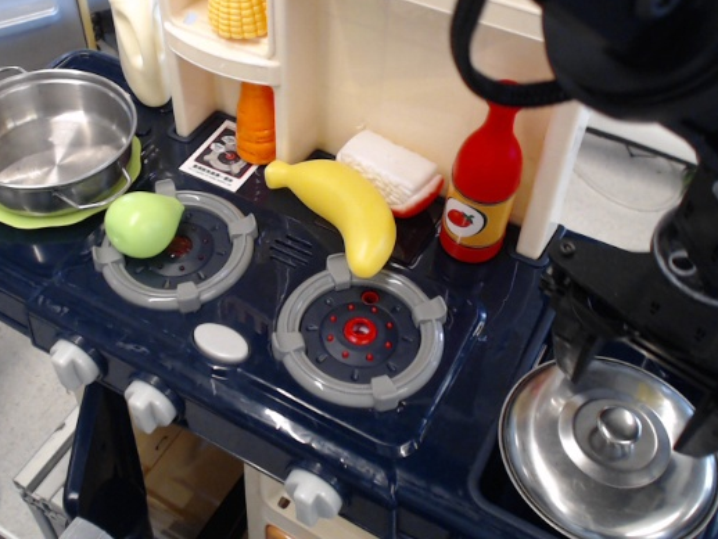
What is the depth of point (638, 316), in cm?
29.7
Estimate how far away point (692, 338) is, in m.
0.285
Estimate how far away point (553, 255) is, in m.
0.318
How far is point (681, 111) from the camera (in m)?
0.156
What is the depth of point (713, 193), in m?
0.240
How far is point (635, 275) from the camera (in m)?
0.311
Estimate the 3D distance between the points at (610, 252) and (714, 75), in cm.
17.1
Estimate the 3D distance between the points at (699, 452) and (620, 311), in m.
0.074
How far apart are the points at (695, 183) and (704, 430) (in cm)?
11.5
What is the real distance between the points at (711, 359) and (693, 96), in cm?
16.9
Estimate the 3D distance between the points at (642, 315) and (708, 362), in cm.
2.7
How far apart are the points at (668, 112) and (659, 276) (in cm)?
12.3
